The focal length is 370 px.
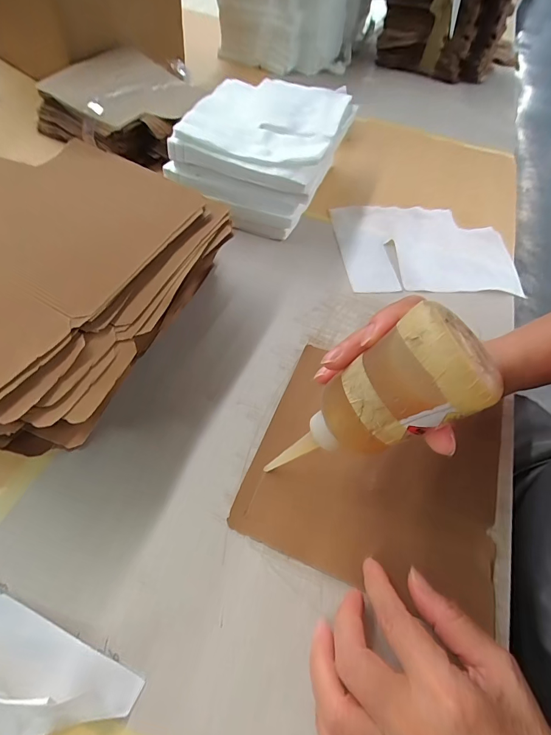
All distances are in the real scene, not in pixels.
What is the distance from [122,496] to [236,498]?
88 millimetres

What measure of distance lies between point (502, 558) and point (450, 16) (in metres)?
1.06

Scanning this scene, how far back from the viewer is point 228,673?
0.756ft

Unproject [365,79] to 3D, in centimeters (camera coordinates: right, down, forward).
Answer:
(20.9, -66.6, 86.2)

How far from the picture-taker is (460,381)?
18.4 cm

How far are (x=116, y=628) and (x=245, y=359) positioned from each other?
0.758 feet

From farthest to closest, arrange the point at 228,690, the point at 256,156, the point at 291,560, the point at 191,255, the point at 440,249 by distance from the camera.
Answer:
the point at 440,249 → the point at 256,156 → the point at 191,255 → the point at 291,560 → the point at 228,690

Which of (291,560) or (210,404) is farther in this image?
(210,404)

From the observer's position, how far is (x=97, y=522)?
27.6cm

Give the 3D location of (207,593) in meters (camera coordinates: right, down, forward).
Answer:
(-0.046, 0.154, 0.255)

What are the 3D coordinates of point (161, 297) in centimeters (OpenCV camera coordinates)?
(-9.0, -5.6, 29.5)

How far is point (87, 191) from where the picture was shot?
359 millimetres

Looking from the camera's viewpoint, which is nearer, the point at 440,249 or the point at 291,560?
the point at 291,560

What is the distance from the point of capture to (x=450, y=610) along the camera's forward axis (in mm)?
227

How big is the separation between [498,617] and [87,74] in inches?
32.61

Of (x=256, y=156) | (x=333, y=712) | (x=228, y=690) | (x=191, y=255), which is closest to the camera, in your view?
(x=333, y=712)

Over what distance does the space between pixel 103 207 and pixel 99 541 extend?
30.0 cm

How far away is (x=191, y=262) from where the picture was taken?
0.32m

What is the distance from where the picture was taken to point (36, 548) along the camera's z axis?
26.2cm

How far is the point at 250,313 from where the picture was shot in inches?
16.23

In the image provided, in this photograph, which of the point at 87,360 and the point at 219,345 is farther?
the point at 219,345

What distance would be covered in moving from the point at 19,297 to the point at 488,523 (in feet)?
1.25

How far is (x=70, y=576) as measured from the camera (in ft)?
0.83
